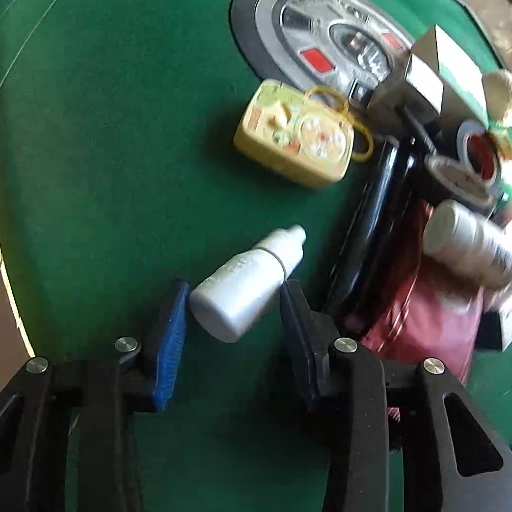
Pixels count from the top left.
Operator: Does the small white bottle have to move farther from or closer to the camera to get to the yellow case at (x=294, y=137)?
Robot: Farther
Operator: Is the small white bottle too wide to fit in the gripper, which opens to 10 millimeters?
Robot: Yes
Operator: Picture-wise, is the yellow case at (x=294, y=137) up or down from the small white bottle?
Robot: Up
